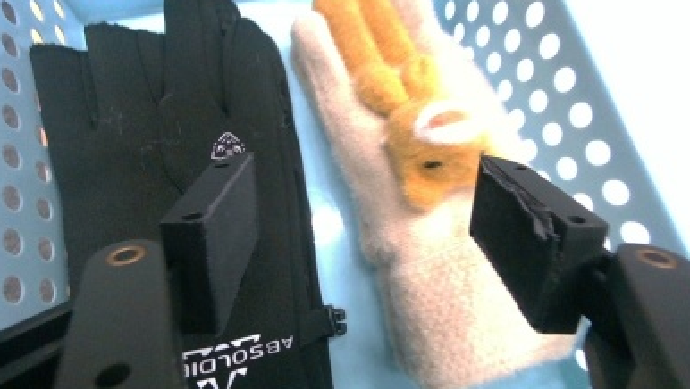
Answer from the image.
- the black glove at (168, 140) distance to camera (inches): 5.8
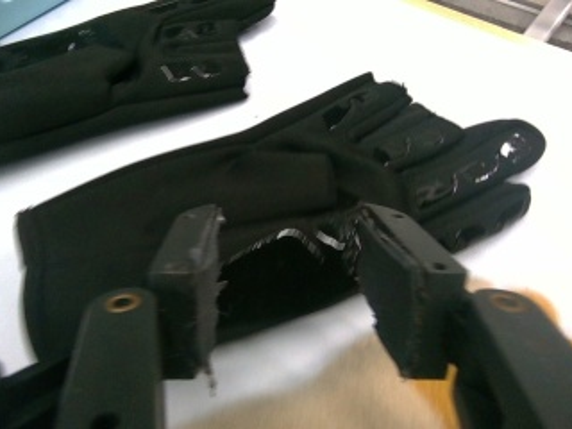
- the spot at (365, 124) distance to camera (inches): 7.1
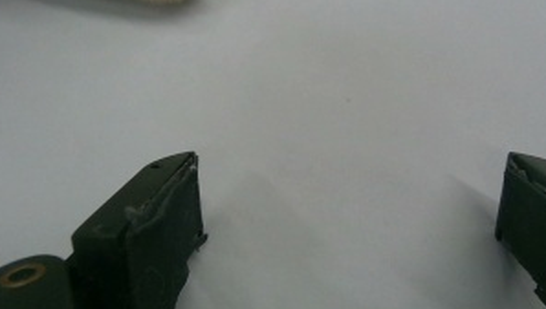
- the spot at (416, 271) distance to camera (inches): 3.8
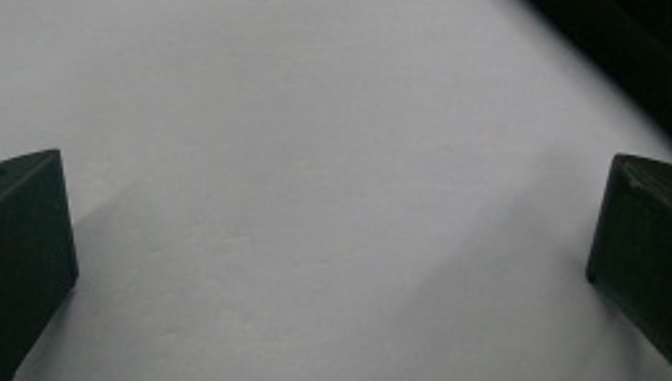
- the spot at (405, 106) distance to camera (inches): 4.6
